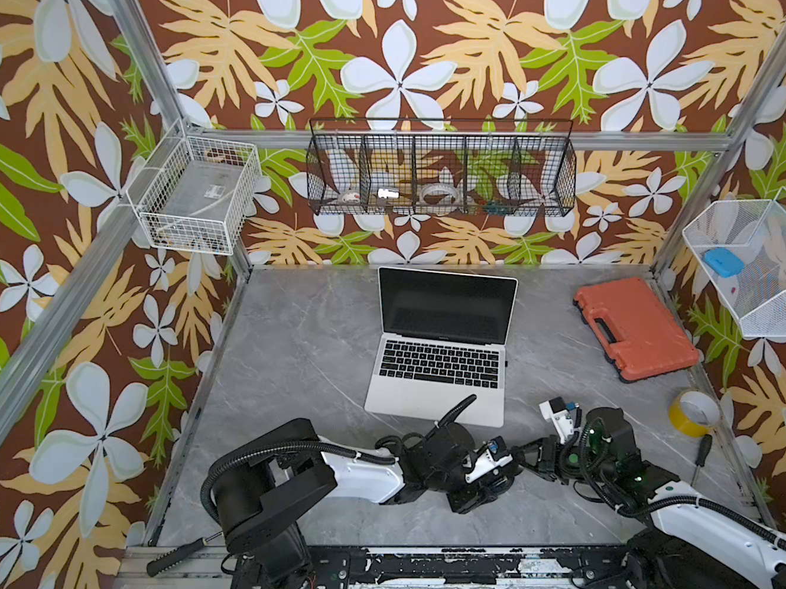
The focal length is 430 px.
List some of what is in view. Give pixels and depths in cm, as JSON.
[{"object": "blue object in basket", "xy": [723, 262], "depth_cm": 87.1}, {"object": "black wire basket", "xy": [366, 166], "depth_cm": 98.3}, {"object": "red plastic tool case", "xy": [636, 333], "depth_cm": 102.3}, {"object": "black base rail", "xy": [391, 573], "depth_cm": 76.4}]
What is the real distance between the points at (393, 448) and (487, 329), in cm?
50.1
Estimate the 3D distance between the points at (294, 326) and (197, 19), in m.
0.65
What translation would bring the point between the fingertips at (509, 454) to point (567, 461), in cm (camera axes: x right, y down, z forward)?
8.0, -1.8, -8.9
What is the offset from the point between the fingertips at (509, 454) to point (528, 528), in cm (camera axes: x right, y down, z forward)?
3.6, 13.7, -0.3
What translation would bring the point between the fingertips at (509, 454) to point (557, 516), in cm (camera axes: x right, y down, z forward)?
9.4, 12.0, 1.0
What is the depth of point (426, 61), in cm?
83.2
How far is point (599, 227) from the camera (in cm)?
115.7
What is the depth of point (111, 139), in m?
0.75
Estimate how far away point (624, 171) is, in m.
1.02
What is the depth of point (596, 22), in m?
0.78
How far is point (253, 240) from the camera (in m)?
1.19
